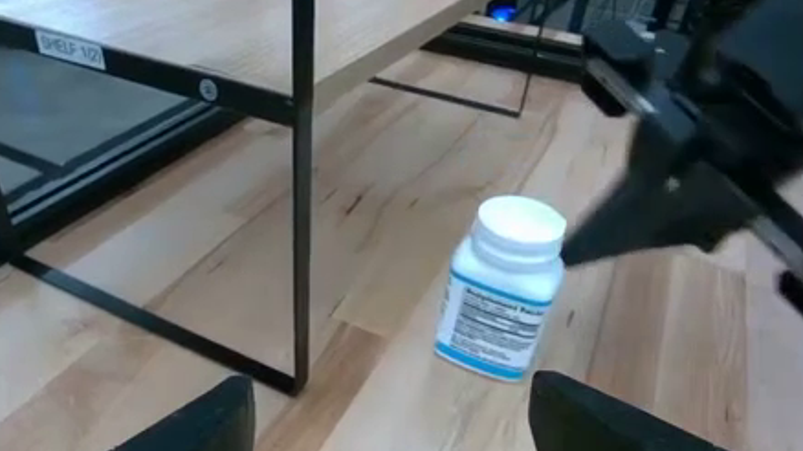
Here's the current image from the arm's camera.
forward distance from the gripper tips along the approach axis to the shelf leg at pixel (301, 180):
12.9 centimeters
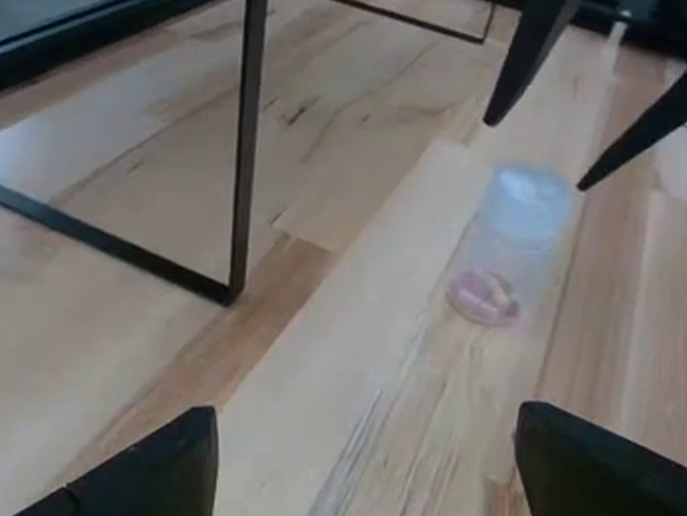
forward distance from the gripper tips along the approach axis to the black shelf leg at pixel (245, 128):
13.1 centimeters
